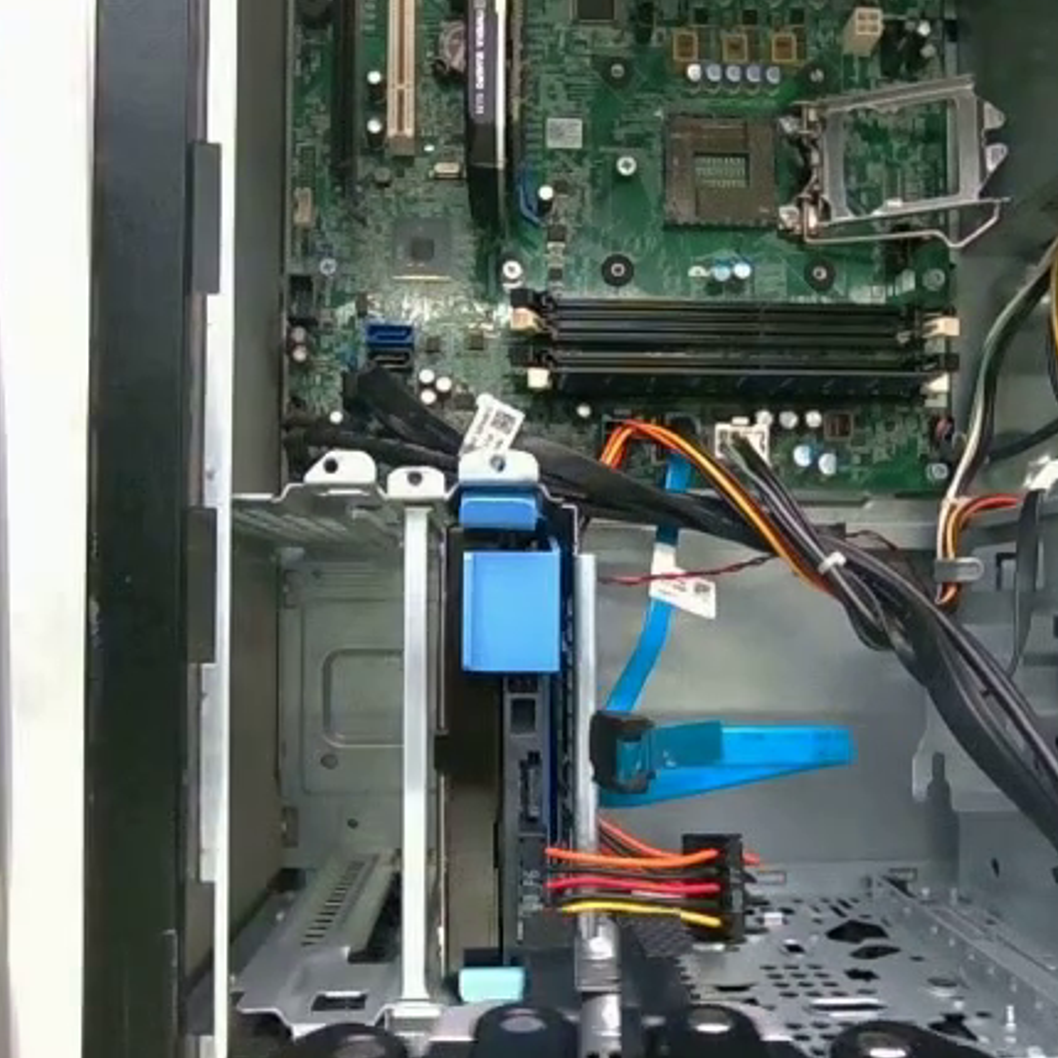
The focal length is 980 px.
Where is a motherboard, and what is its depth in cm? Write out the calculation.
Pixel: (694, 203)
Edge pixels: (289, 236), (940, 236)
Span in the image = 940 - 289 = 651 px
Physical span: about 23.7 cm
Depth = focal length * physical span / span in the image = 980 * 23.7 / 651 = 35.7 cm
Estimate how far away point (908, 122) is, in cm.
36.2
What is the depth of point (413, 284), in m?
0.35
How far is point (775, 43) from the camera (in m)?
0.36
